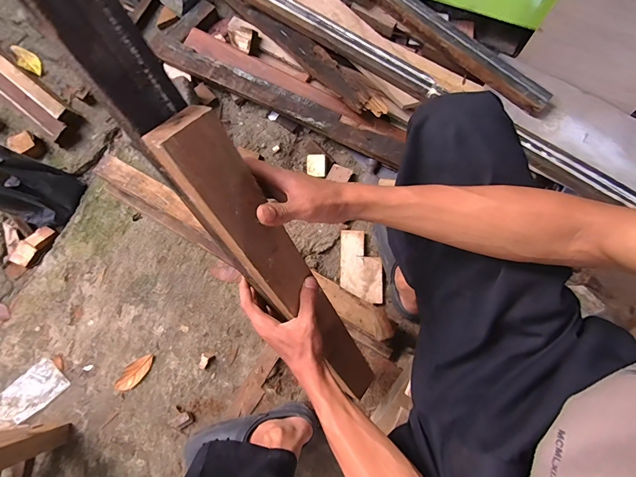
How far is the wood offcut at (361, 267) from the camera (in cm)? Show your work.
Endpoints: (361, 230), (361, 299)
Physical size ≈ 16.7 cm
Apparent size = 299 - 230 = 69 px
Focal length ≈ 350 px
Distance from the camera = focal length * physical size / apparent size = 350 * 16.7 / 69 = 84.7 cm
